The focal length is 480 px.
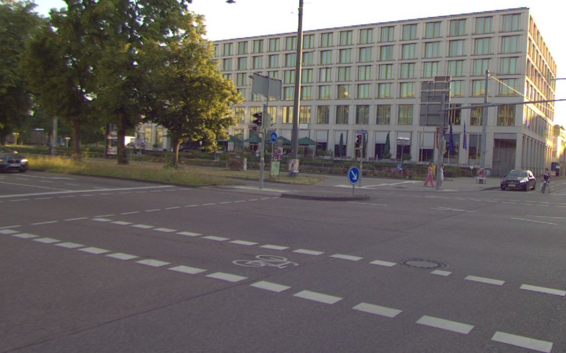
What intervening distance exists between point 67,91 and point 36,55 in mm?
3873

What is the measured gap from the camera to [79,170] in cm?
2579

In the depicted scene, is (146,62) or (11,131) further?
(11,131)

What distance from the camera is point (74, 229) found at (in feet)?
32.0

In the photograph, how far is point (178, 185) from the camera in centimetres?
2091

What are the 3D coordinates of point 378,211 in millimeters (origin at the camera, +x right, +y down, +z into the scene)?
(2765, 956, 13433)

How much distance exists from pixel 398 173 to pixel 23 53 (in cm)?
3381

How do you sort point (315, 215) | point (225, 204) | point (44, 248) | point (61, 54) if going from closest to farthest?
point (44, 248) → point (315, 215) → point (225, 204) → point (61, 54)

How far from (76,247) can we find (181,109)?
28886 mm

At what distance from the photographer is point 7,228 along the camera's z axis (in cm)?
981

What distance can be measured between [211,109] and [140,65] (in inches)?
240

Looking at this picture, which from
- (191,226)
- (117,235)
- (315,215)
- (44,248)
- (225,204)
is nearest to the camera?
(44,248)

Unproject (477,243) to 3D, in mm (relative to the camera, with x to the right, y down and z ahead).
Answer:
(3599, 1200, 8472)

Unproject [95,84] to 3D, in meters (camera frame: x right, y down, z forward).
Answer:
(-14.82, -7.07, 39.82)

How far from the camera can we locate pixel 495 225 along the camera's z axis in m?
10.9

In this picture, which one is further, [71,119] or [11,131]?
[11,131]

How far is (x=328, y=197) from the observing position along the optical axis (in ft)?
55.2

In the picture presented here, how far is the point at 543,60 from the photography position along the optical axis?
7331 cm

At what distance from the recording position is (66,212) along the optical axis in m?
12.3

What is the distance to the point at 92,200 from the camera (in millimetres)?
14729

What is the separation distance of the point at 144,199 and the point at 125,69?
24.5 m

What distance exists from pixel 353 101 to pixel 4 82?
4802 cm

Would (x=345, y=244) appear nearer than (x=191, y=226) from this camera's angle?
Yes
